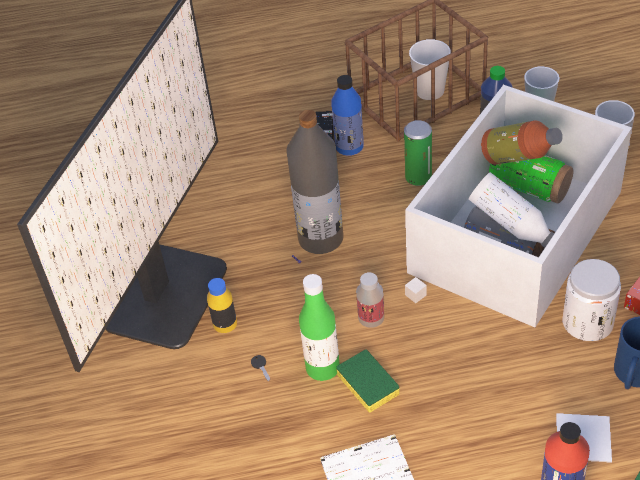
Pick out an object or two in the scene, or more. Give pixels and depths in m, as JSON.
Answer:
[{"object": "bottle", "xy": [566, 454], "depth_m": 1.687}, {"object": "mug", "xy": [628, 355], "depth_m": 1.865}]

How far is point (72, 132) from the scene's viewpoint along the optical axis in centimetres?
245.3

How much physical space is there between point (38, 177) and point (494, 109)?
3.100 ft

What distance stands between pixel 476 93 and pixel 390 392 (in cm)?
79.1

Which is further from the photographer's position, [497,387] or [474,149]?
[474,149]

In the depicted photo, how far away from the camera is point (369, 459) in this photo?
1846mm

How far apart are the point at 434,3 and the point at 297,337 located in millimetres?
830

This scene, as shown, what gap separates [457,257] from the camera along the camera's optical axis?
2.00 metres

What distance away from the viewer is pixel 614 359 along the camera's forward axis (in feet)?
6.41

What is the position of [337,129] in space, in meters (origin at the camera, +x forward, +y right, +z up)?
(2.300, 0.035, 0.223)

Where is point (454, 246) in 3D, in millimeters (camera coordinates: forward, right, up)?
(1984, 234, -11)

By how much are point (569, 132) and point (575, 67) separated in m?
0.36

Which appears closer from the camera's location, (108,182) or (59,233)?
(59,233)

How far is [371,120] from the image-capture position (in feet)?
7.90

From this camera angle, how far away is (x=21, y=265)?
220.3 cm

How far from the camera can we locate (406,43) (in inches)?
101.34

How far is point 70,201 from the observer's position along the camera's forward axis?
170.0 cm

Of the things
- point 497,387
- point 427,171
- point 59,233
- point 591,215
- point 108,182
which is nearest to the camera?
point 59,233
